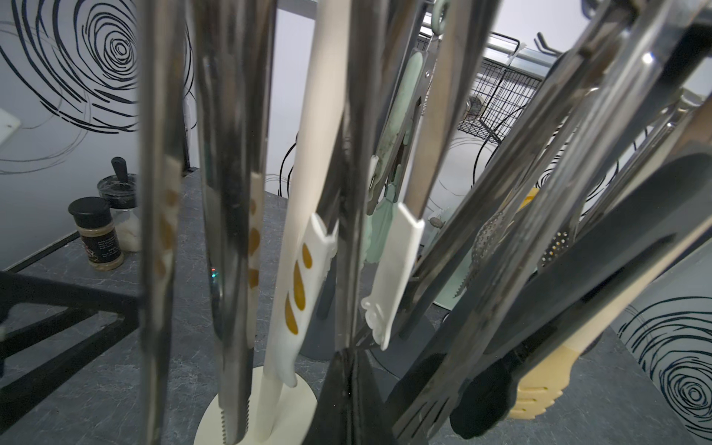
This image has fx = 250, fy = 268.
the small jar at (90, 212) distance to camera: 13 in.
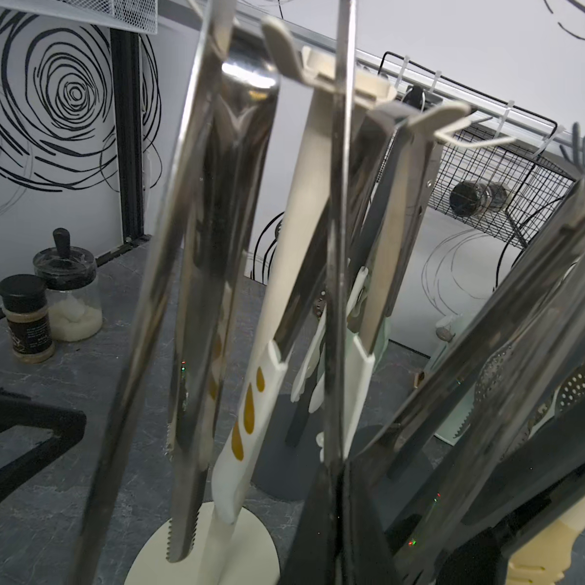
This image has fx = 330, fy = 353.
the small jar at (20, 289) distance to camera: 15 in.
